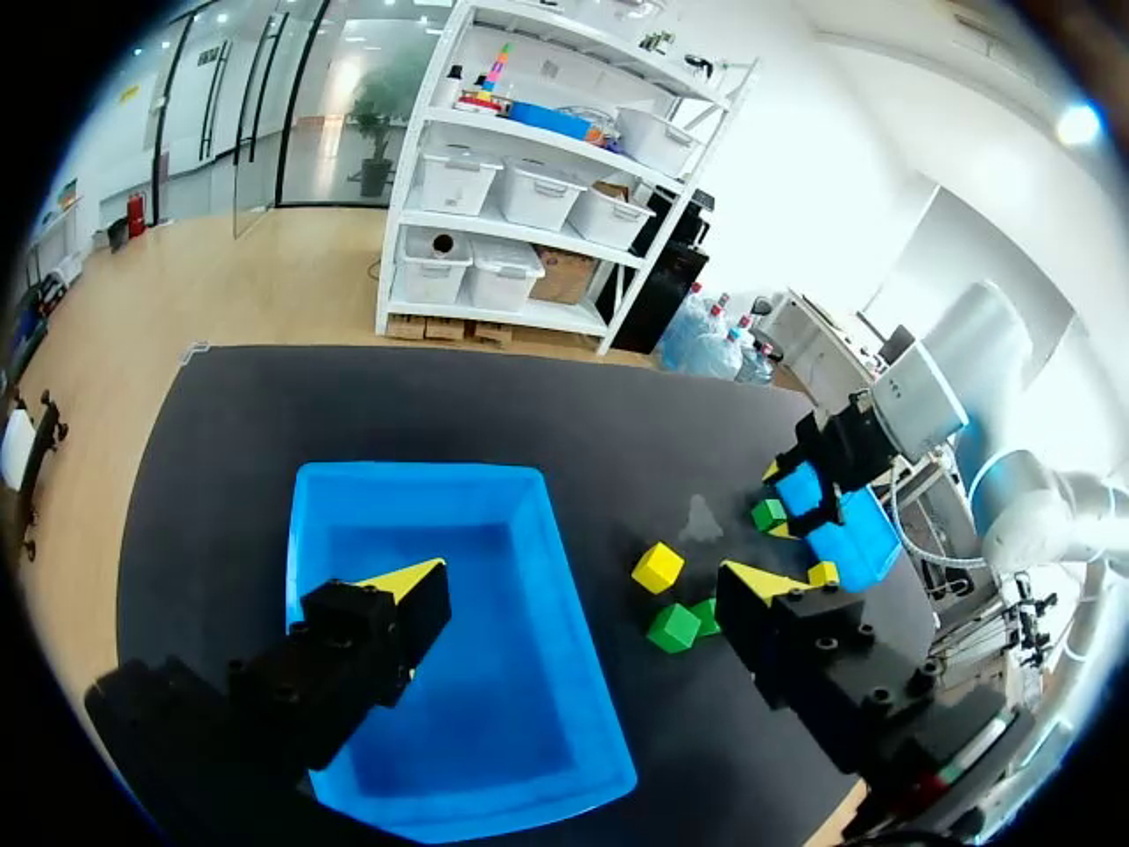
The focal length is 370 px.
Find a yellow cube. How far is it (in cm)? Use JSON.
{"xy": [657, 572], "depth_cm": 29.2}
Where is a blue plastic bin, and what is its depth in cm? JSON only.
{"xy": [500, 742], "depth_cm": 18.0}
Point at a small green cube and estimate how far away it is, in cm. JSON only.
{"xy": [702, 609], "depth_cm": 29.4}
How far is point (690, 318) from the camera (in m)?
1.851
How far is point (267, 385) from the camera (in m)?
0.274
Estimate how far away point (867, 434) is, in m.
0.299
